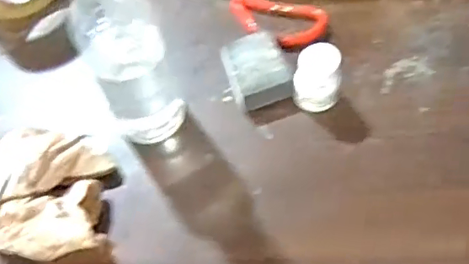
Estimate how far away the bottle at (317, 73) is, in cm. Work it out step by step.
Edges: (318, 42), (318, 112)
True size ≈ 6.3 cm
Apparent size = 112 − 42 = 70 px
Focal length ≈ 520 px
Distance from the camera = focal length × true size / apparent size = 520 × 6.3 / 70 = 46.8 cm
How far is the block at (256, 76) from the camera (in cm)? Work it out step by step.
Edges: (245, 35), (270, 104)
True size ≈ 6.9 cm
Apparent size = √((270 − 245)² + (104 − 35)²) = 73 px
Distance from the camera = focal length × true size / apparent size = 520 × 6.9 / 73 = 49.2 cm
